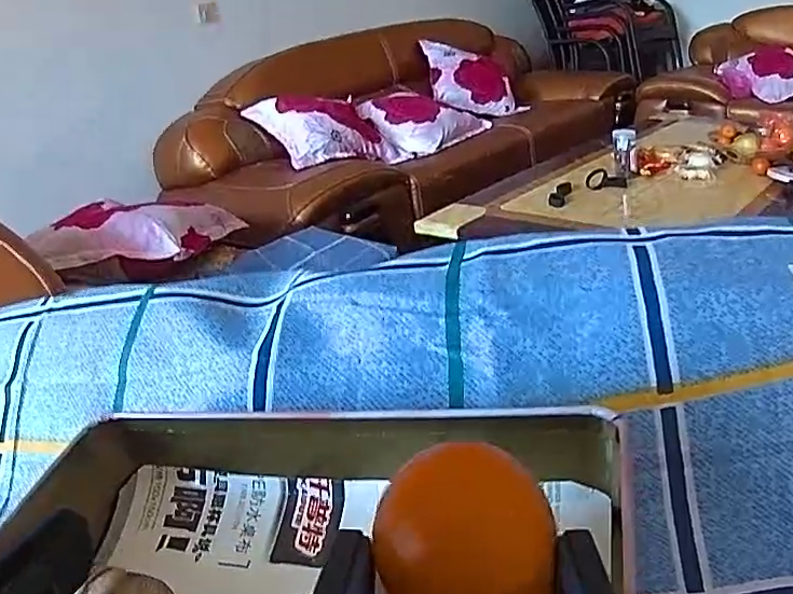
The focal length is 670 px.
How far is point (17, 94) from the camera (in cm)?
183.7
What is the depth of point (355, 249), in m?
1.448
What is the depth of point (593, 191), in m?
1.528
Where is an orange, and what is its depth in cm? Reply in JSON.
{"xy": [463, 532], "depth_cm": 10.4}
